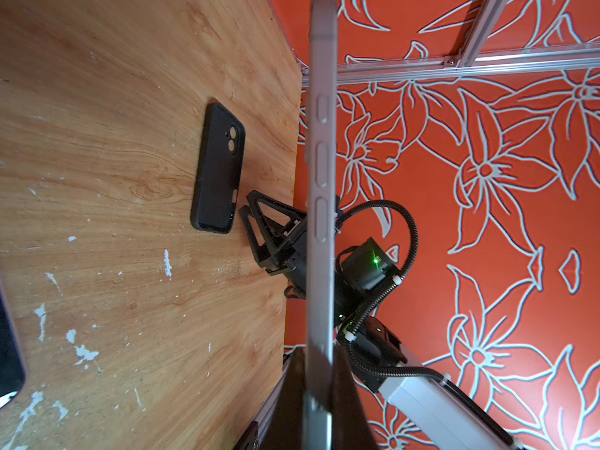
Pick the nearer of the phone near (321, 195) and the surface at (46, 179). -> The phone near (321, 195), by the look of it.
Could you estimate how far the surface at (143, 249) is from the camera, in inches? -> Maybe 9.6 in.
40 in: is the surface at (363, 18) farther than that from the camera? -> no
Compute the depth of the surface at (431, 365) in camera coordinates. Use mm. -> I'd estimate 601 mm.
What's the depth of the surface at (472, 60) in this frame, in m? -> It's 0.538 m away.
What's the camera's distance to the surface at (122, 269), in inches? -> Approximately 9.0 in.
